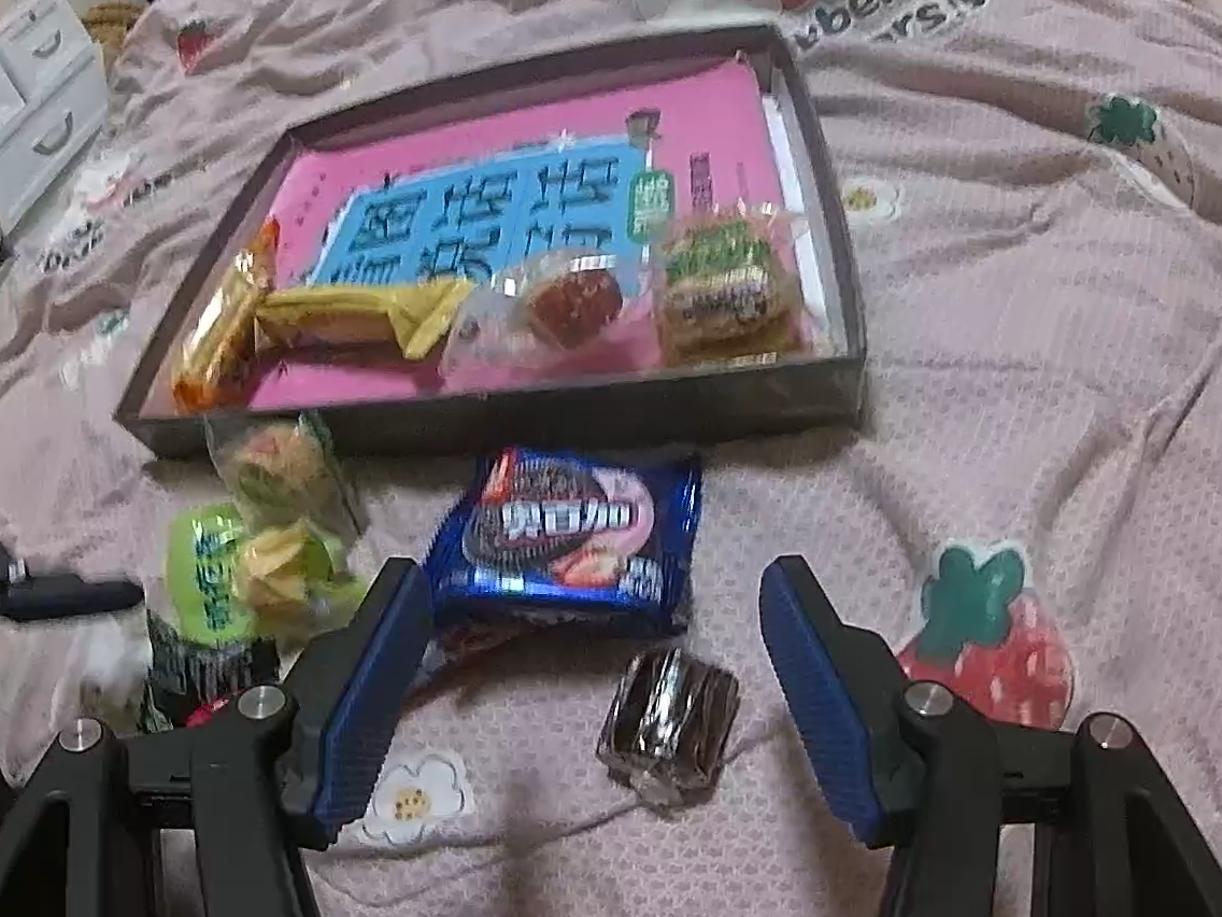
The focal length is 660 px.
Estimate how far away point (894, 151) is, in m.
0.254
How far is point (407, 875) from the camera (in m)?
0.141
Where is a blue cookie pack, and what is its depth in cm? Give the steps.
Pixel: (551, 536)
Opposite edges: (437, 536), (693, 545)
Size in the image = sqrt((693 - 437)^2 + (545 - 536)^2) = 256 px
True size ≈ 7.0 cm
Distance from the camera = focal length * true size / size in the image = 660 * 7.0 / 256 = 18.0 cm
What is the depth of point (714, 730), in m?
0.139
